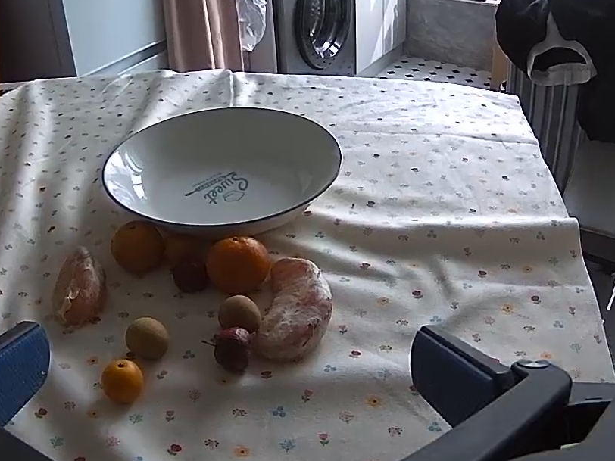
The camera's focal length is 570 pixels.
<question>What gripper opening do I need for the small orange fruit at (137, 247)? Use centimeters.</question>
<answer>3.9 centimeters</answer>
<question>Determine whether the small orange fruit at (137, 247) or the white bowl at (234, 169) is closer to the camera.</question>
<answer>The small orange fruit, it seems.</answer>
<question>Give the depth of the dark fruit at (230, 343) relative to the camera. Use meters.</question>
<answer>It's roughly 0.326 meters from the lens.</answer>
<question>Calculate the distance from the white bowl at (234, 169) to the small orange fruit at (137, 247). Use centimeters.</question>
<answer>About 15.2 centimeters.</answer>
